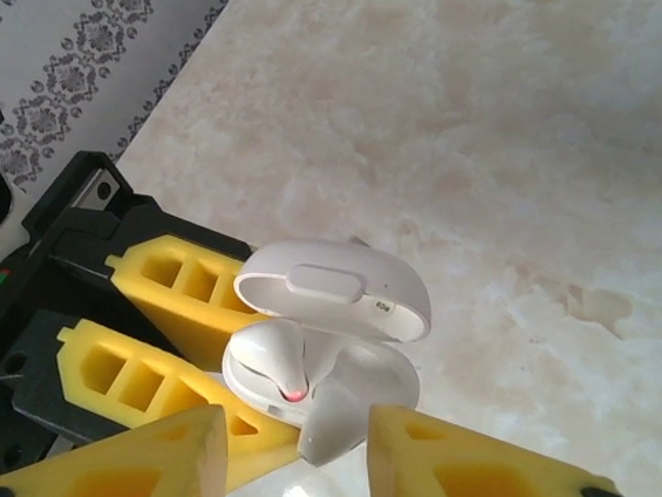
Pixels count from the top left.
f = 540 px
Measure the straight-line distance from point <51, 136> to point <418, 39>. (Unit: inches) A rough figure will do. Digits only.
17
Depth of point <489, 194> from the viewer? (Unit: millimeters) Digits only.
426
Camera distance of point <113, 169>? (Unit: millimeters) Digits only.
177
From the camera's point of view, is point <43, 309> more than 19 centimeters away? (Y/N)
N
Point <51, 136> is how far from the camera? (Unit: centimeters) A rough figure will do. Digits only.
63
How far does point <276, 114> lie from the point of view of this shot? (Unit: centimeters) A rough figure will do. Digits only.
55
